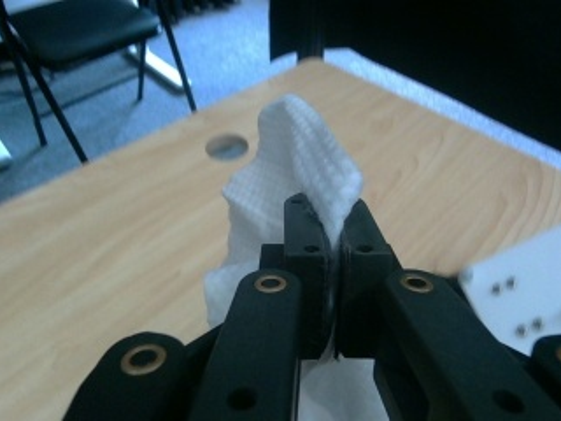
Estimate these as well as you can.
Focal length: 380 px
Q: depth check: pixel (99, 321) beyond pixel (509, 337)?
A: yes
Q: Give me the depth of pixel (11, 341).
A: around 286 mm
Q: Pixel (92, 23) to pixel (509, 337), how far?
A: around 1181 mm
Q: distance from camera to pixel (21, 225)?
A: around 363 mm
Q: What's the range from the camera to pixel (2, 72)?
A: around 1664 mm
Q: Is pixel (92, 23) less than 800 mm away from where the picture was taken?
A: no
